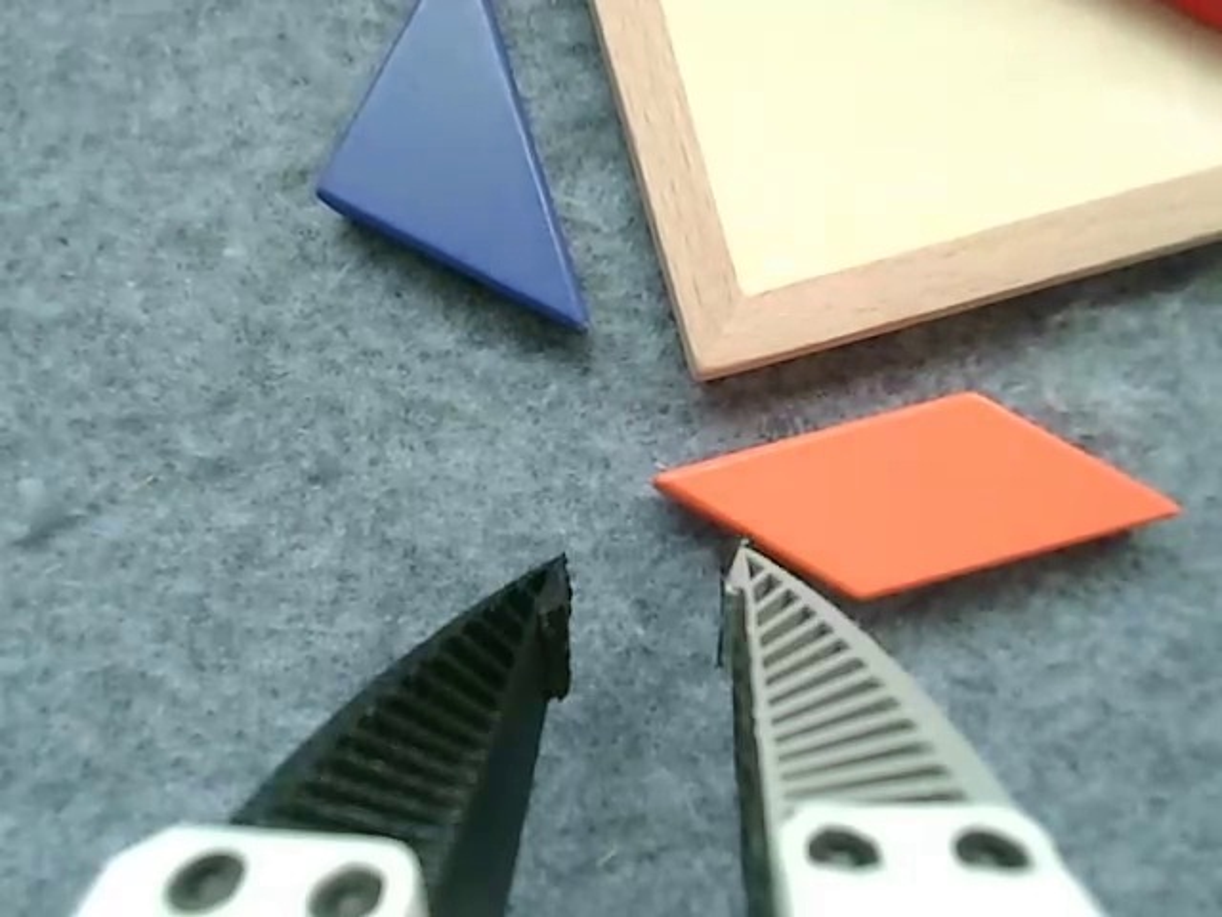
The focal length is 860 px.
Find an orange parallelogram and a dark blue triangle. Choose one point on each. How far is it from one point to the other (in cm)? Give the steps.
Orange parallelogram: at (930, 491), depth ≈ 12.3 cm
Dark blue triangle: at (434, 167), depth ≈ 13.0 cm
Gap in the image plane ≈ 8.7 cm
Depth gap = 13.0 - 12.3 = 0.7 cm
Distance = √(gap in the image plane² + depth gap²) = √(8.7² + 0.7²) = 8.7 cm
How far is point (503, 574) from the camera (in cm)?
13.4
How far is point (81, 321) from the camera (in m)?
0.140
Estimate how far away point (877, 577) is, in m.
0.122
